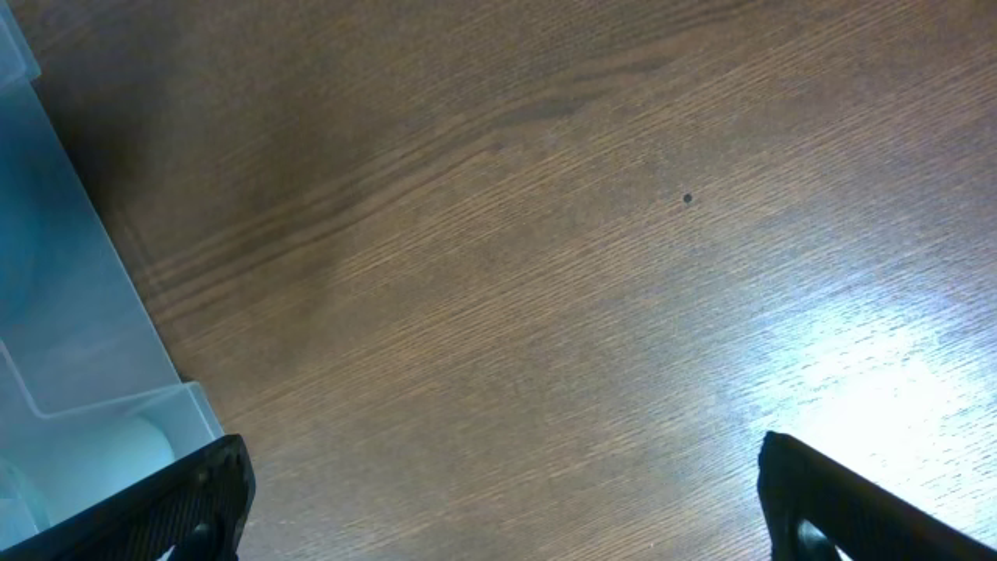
The approach depth from the fingertips to the container at (x=105, y=418) is about 138 mm.
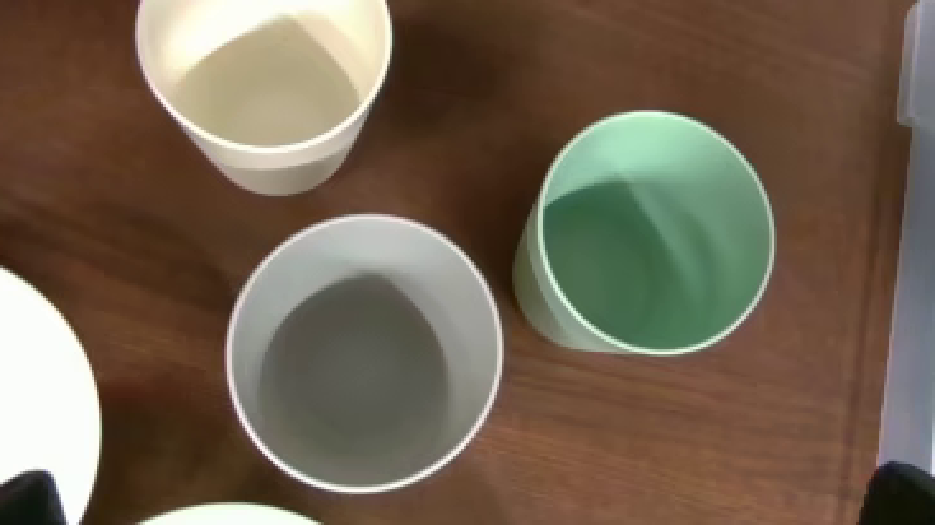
The approach depth from the fingertips to the green cup at (x=650, y=240) is about 220 mm.
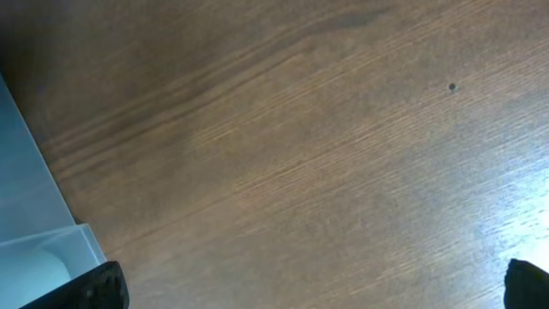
The approach depth from the fingertips to the container at (x=16, y=249) is about 131 mm.
